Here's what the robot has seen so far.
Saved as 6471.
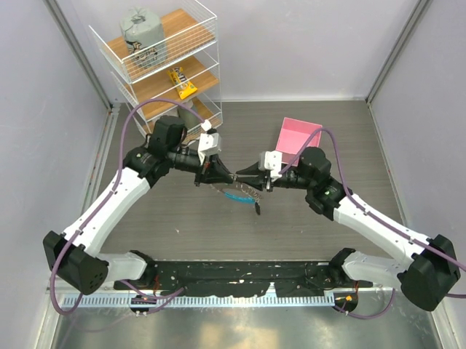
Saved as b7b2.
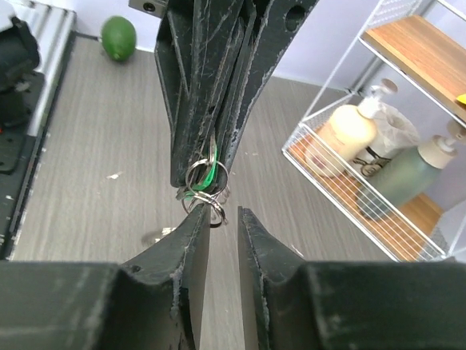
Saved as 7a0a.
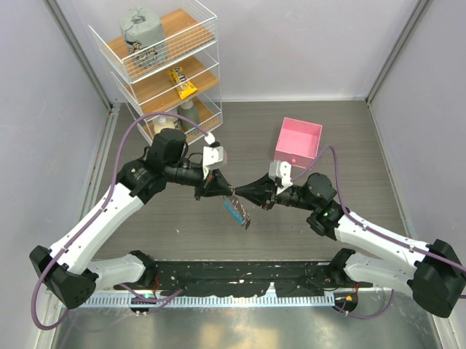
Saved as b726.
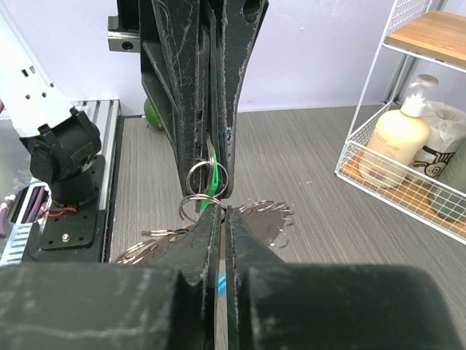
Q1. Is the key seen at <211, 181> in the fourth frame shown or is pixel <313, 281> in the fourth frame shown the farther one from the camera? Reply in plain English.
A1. The key seen at <211, 181> in the fourth frame shown is the farther one.

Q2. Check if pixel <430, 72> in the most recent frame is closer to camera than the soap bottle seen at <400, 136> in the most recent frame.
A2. no

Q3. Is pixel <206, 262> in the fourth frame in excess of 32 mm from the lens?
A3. yes

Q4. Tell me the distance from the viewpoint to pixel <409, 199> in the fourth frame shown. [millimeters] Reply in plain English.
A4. Approximately 528 mm.

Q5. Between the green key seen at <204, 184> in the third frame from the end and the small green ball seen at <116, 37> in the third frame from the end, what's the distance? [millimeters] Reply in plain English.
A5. About 529 mm.

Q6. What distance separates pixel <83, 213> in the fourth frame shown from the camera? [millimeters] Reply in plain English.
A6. Somewhere near 465 mm.

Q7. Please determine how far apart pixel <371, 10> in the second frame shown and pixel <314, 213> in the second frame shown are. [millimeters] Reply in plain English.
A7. Roughly 499 mm.

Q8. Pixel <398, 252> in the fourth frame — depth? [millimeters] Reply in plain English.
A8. Somewhere near 460 mm.

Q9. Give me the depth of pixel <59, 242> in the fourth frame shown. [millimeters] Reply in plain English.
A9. 425 mm from the camera.

